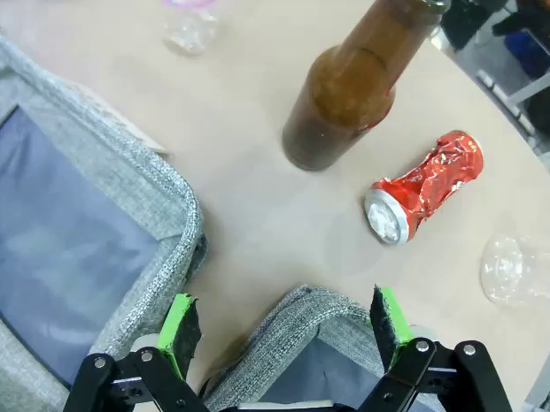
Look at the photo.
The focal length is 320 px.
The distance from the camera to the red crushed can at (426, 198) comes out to 251 mm.
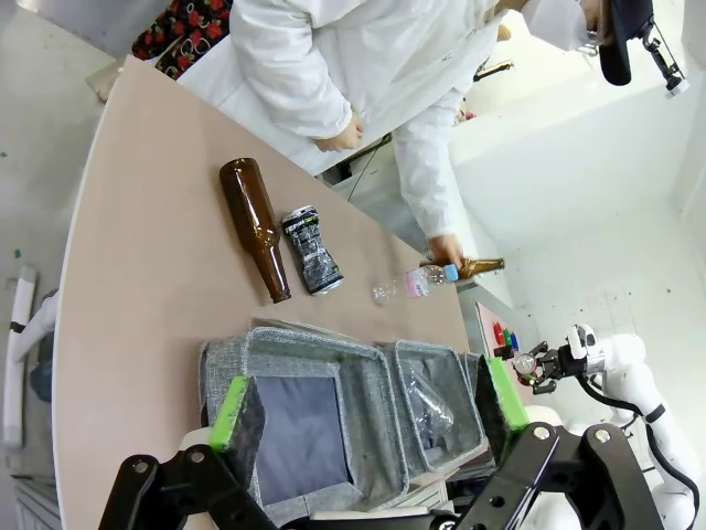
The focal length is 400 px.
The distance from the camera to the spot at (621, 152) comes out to 2244 mm.
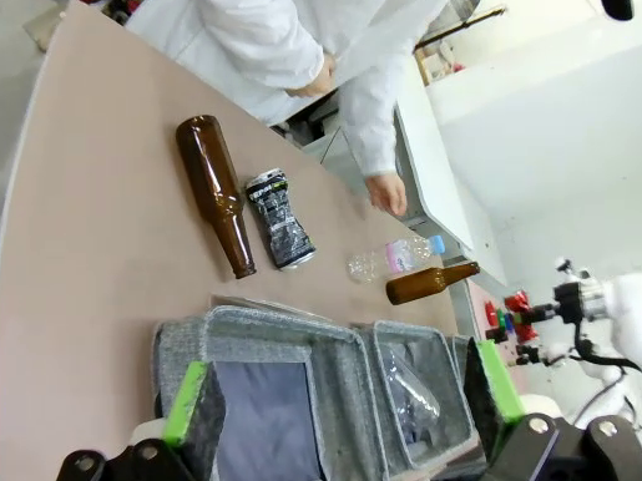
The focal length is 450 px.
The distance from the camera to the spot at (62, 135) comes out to 380 mm.
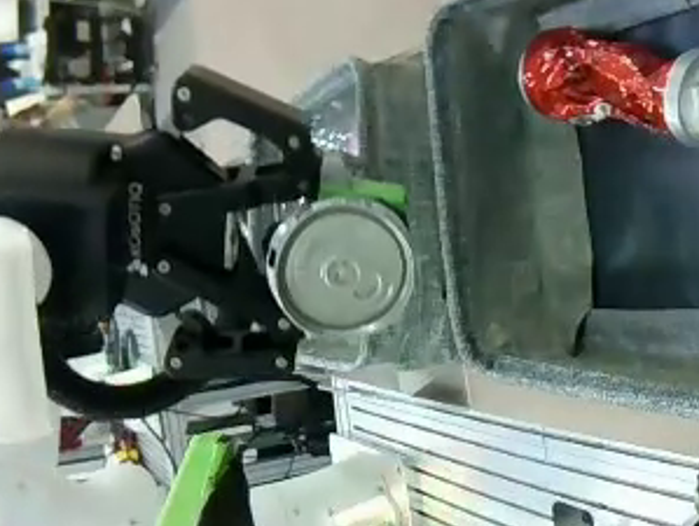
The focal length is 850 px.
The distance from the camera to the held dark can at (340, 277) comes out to 340 mm.
